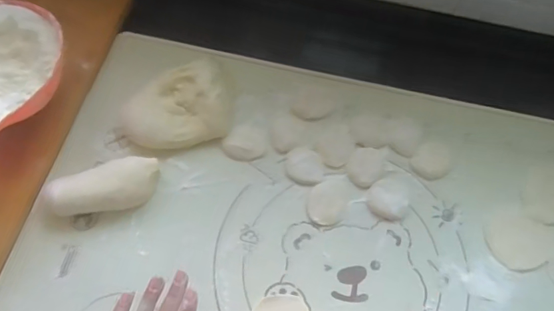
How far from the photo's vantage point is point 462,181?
0.52m

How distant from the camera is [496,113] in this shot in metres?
0.55

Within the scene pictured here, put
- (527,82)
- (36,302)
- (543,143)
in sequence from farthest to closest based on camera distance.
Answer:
(527,82) > (543,143) > (36,302)

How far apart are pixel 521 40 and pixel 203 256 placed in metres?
0.68

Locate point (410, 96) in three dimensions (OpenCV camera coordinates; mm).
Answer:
(170, -75, 565)

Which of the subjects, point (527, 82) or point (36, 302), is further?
point (527, 82)

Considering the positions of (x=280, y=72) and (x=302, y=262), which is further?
(x=280, y=72)

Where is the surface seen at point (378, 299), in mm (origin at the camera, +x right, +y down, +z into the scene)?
(103, 146, 462)

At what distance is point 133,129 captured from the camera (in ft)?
1.68

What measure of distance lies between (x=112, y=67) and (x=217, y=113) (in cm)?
15.6

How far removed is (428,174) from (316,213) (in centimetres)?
14.0

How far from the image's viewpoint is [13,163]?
19.13 inches

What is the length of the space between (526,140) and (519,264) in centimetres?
15.0

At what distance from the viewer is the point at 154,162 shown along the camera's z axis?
1.603ft

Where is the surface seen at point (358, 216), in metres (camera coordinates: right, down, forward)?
(0.089, 0.066, 0.495)

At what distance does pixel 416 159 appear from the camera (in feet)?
1.72

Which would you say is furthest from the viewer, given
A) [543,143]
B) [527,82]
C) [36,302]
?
[527,82]

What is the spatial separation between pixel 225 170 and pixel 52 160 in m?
0.20

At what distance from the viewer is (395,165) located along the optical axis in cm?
51.7

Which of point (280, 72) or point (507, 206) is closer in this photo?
point (507, 206)

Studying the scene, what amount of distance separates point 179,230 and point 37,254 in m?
0.14

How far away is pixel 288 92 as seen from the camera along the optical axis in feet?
1.84

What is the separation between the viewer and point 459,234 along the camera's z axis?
0.49 meters
